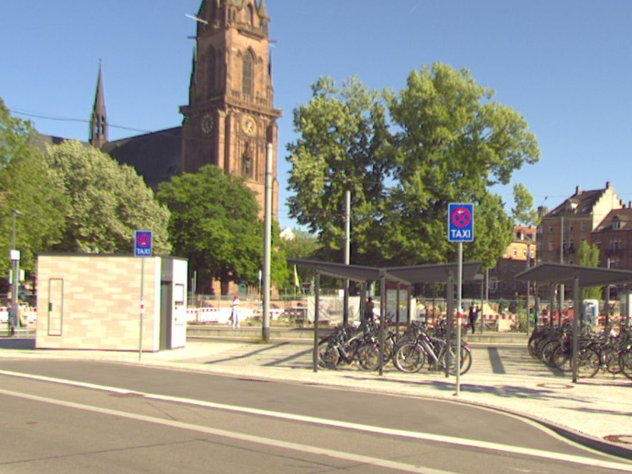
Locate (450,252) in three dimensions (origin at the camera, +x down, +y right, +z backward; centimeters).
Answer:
(110, 1020, -5783)

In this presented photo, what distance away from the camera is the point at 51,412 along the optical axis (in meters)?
10.8

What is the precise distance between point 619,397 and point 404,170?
5400 cm

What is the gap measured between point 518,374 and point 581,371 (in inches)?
60.2

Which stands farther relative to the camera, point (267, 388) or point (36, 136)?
point (36, 136)

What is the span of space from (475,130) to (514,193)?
5.86 m

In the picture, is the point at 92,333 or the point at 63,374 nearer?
the point at 63,374

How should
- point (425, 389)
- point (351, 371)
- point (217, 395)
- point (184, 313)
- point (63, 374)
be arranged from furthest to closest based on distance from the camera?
point (184, 313) → point (351, 371) → point (63, 374) → point (425, 389) → point (217, 395)

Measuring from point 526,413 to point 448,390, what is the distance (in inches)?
139

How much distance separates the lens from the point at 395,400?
12.2 metres

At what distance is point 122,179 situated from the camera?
76383 millimetres

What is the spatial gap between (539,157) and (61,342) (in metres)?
45.5

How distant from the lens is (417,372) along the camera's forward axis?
17.8 m

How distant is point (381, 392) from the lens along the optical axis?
13.2 m

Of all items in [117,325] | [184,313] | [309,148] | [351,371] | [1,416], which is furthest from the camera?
[309,148]

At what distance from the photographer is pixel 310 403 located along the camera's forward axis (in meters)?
12.0

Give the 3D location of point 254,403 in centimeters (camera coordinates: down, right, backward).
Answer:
(250, -92, -1189)

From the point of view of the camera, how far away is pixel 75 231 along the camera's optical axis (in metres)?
81.0

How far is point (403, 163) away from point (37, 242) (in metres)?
31.7

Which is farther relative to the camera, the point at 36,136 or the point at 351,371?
the point at 36,136

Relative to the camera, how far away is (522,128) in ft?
192

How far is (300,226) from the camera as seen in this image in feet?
214

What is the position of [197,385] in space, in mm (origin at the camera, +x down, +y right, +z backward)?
(2714, -2193, -14701)
